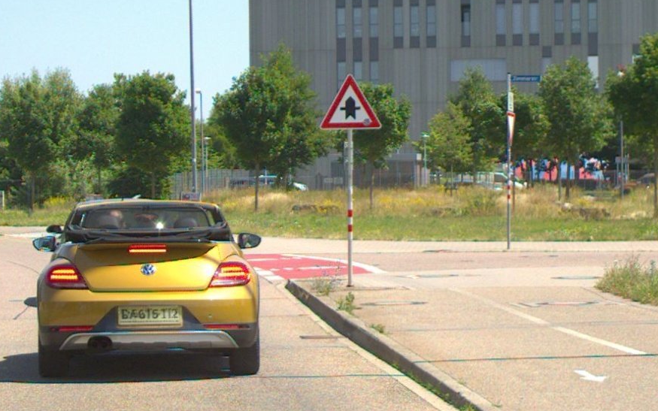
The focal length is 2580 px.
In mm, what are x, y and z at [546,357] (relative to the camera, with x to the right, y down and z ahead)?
(1760, 1223, 20982)

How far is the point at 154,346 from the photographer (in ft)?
64.3

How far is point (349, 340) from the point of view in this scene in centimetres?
2601

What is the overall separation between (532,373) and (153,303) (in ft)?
9.55

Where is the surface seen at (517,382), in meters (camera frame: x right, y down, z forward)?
(1.36, 1.27, 18.68)

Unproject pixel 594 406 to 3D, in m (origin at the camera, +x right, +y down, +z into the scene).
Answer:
(1.70, 1.28, 16.59)

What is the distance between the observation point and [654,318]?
26393mm

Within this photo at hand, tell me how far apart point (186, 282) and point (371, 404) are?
2309 millimetres

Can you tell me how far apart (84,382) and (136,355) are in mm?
589

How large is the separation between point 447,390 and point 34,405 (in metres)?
3.14

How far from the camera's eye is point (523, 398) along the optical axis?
1739 cm

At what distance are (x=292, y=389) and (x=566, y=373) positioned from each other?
2068 mm

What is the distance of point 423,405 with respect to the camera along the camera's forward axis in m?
17.9

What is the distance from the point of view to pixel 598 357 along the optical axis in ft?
68.1

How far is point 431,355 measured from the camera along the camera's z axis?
21.8m

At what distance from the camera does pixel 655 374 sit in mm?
18935

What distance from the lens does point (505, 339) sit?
2346 centimetres
